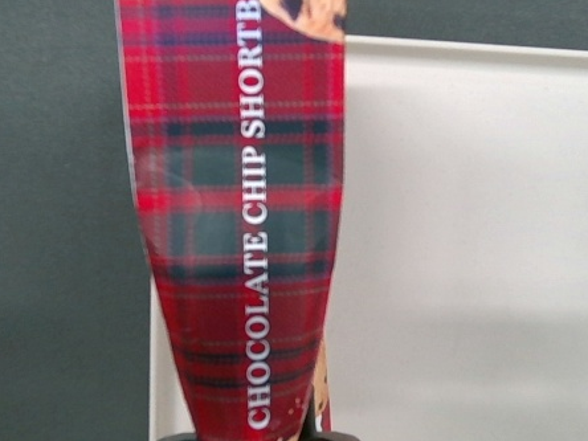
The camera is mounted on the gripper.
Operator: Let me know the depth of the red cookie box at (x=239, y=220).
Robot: 9.6 centimetres.
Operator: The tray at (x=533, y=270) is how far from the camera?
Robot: 26.0 centimetres.
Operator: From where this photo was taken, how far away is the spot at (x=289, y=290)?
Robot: 9.9 centimetres.
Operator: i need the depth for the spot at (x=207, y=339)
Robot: 9.9 centimetres.
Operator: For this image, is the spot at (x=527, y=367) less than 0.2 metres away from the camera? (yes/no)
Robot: No.
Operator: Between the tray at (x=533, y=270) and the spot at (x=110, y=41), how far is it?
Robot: 23.5 centimetres.
